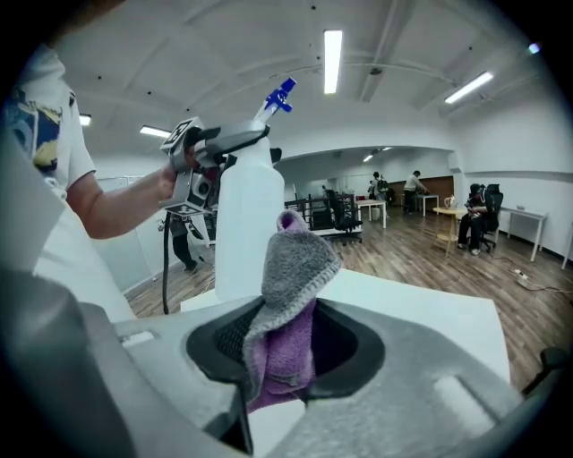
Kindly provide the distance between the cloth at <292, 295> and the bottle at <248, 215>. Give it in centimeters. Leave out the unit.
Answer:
9.0
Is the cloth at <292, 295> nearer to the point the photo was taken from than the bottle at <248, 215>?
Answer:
Yep
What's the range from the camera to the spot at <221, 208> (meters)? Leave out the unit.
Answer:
0.138
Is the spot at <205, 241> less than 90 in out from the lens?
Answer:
Nope
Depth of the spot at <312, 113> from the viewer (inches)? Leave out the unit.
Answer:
103.3
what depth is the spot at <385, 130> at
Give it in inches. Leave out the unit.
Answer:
95.9
